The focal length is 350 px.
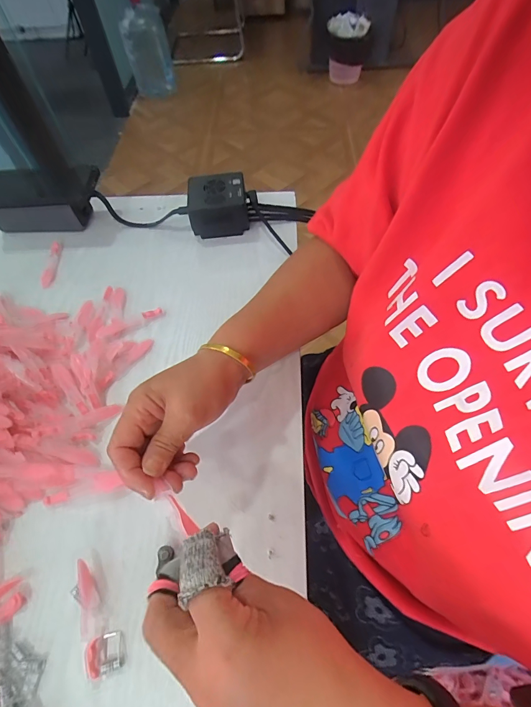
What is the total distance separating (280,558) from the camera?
28.2 centimetres

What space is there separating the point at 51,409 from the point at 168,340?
135 millimetres

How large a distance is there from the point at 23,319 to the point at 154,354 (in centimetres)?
17.0

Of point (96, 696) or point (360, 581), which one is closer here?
point (96, 696)

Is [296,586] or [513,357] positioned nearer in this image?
[513,357]

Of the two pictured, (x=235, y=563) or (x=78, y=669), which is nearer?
(x=235, y=563)

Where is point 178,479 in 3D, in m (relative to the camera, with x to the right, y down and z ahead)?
(-0.063, 0.092, 0.256)

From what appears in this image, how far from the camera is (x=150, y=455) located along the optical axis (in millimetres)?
248

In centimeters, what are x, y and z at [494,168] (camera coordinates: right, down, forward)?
(11.7, -9.5, 17.9)

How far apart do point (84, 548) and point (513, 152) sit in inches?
15.81

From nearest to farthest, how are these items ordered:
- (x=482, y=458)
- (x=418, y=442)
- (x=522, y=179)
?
1. (x=522, y=179)
2. (x=482, y=458)
3. (x=418, y=442)

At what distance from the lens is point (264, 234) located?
1.591ft

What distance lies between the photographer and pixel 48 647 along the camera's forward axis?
26.4 cm

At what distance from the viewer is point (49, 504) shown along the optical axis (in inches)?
12.36

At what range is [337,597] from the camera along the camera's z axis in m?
0.401

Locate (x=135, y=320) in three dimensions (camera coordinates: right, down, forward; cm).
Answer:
(-15.3, -3.9, 41.5)

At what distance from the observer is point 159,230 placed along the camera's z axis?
50.2 cm

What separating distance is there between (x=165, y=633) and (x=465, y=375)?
22.2 cm

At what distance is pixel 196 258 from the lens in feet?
1.537

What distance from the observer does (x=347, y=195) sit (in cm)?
30.5

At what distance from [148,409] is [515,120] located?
0.271 m

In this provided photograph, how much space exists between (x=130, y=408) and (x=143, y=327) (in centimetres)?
17.8

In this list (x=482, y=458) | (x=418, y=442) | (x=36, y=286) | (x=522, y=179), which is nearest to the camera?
(x=522, y=179)
